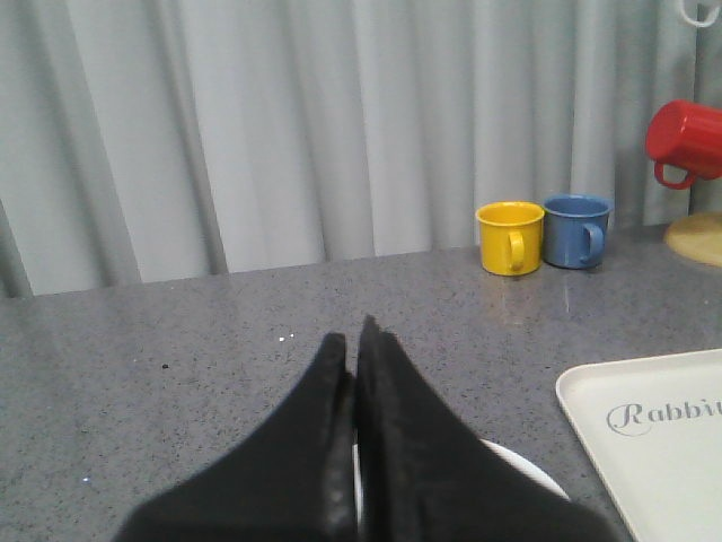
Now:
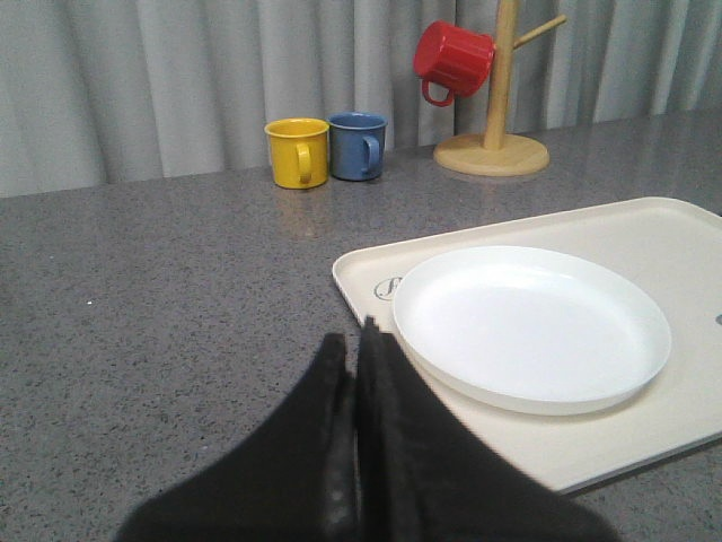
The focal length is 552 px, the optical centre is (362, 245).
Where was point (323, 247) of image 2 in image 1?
[540, 353]
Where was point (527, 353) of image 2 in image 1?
out of view
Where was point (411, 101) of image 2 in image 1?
[636, 175]
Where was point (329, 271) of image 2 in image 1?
[551, 386]
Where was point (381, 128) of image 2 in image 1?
[605, 214]
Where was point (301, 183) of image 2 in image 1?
[512, 270]
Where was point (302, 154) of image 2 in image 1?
[516, 242]
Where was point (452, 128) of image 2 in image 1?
[687, 205]
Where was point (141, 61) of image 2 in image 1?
[363, 151]
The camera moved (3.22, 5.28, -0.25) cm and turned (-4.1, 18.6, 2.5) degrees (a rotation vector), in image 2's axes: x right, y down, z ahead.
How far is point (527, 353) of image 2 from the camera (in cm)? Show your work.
Same point in image 1: out of view, so can't triangulate
Depth by eye ≈ 37.2 cm
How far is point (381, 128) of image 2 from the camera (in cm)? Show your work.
Same point in image 1: (605, 214)
Lens distortion: small
Without the rotation = (605, 214) rotated by (4.1, -18.6, -2.5) degrees = (410, 172)
Disparity in y = 172 - 128 = 44 px
Pixels from centre = 172 - 245 = -73 px
Depth = (focal length · move down - pixels from centre · move ahead) / disparity = (552 · 5.28 - (-73) · (-0.25)) / 44 = (2914.56 - 18.25) / 44 = 2896.31 / 44 = 65.8 cm
